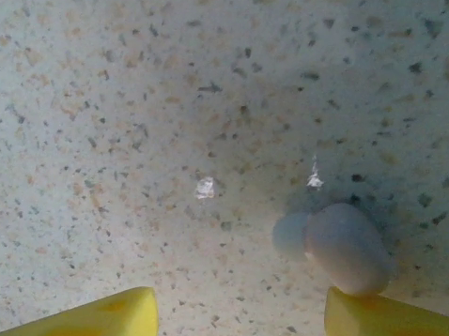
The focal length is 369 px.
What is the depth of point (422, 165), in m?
0.073
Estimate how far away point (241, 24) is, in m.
0.073
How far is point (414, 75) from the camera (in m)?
0.066
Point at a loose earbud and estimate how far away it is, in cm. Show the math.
Location: (347, 247)
Endpoints: (293, 214), (391, 276)
Size in pixels = √((391 - 293)² + (276 - 214)²) = 116 px
Physical size ≈ 2.5 cm
Depth = focal length · physical size / size in pixels = 369 · 2.5 / 116 = 8.0 cm
